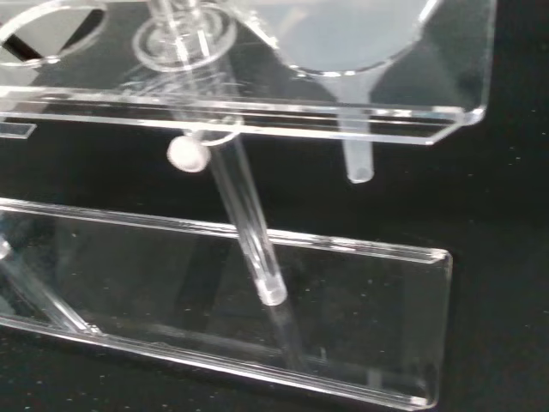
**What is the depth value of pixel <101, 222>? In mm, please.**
386

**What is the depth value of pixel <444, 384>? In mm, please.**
270

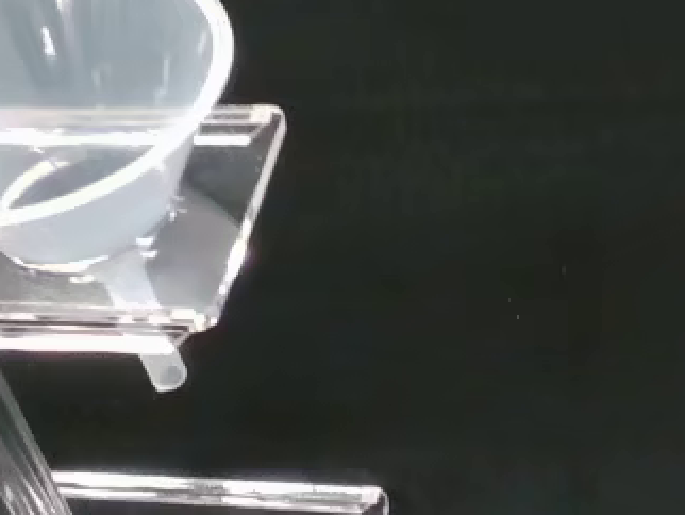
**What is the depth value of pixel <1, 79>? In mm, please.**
318

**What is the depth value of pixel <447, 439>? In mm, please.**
478

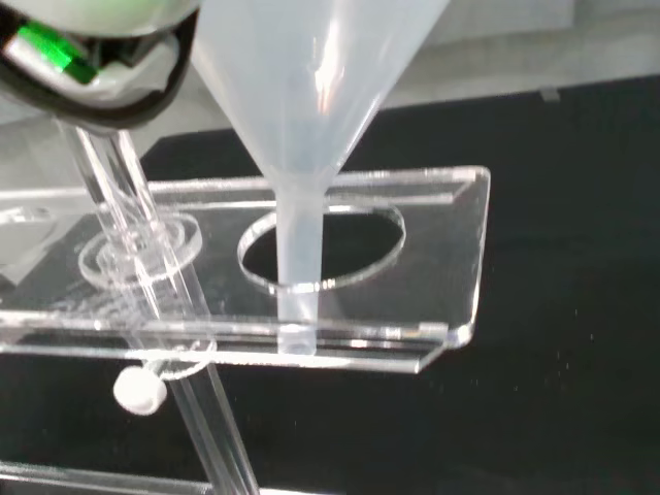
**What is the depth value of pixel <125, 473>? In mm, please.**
361

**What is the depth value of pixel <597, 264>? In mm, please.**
454

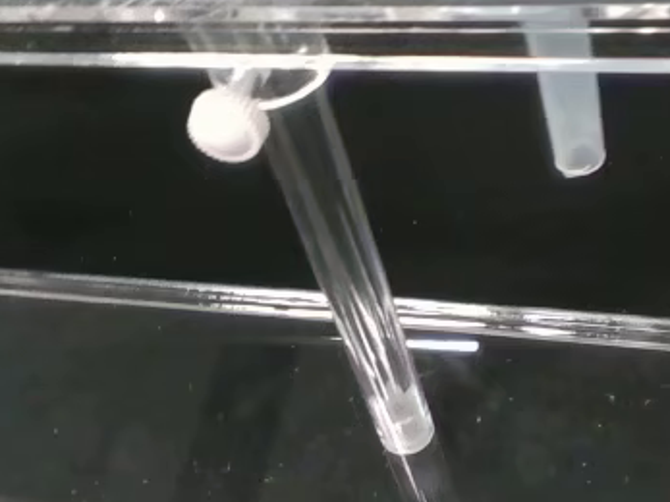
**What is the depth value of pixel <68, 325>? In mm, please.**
398

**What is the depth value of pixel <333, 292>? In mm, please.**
280

